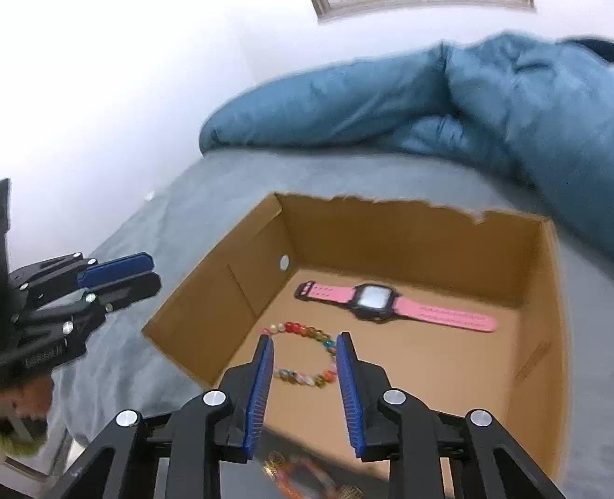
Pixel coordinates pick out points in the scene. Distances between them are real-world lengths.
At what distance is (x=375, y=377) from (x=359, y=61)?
2.339 ft

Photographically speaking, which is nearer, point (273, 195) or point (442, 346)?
point (442, 346)

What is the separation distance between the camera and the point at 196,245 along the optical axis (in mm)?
509

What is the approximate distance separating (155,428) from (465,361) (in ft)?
0.866

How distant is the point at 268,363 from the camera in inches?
3.91

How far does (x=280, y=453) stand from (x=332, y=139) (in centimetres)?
65.1

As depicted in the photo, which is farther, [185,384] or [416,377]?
[185,384]

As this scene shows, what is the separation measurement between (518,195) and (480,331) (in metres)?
0.314

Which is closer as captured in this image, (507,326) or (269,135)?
(507,326)

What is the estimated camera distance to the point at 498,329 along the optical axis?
241 mm

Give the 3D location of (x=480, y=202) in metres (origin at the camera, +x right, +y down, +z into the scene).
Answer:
(0.291, -0.085, 0.418)

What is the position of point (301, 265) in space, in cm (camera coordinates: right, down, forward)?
(-0.7, 2.1, 39.5)

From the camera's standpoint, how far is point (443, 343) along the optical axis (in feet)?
0.825

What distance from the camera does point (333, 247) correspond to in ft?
1.141

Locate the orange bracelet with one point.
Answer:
[308, 481]

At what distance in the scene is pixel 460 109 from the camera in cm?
48.6

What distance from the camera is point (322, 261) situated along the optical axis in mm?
373

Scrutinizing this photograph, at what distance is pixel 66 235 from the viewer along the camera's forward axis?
3.661 feet
